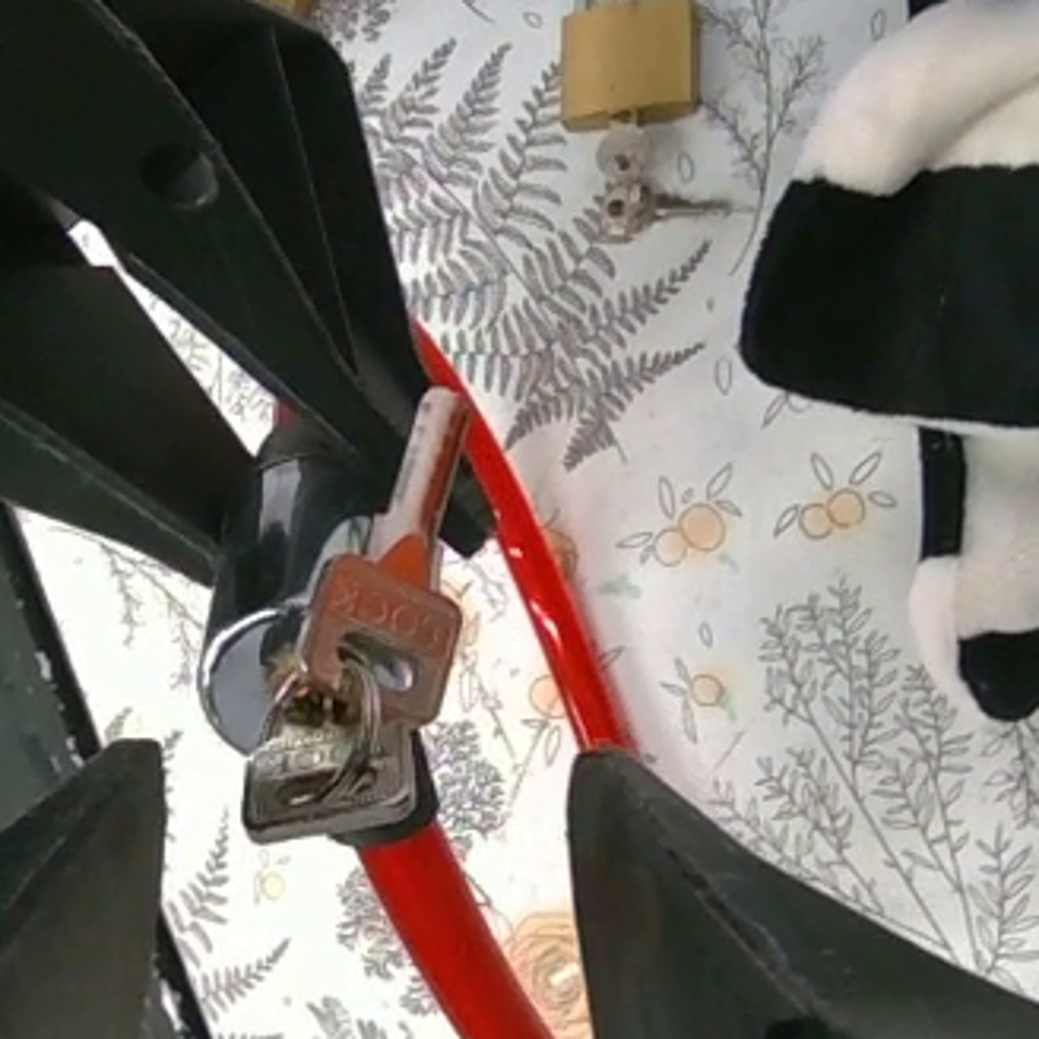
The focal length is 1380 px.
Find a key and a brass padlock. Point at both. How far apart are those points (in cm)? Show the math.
Key: pixel (384, 619), depth ≈ 15.5 cm
Brass padlock: pixel (625, 39), depth ≈ 37.3 cm
Offset across the image ≈ 16.9 cm
Depth offset = 37.3 - 15.5 = 21.8 cm
Straight-line distance = √(offset across the image² + depth offset²) = √(16.9² + 21.8²) = 27.6 cm
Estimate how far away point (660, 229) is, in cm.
37.6
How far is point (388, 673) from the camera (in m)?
0.155
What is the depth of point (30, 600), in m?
0.454
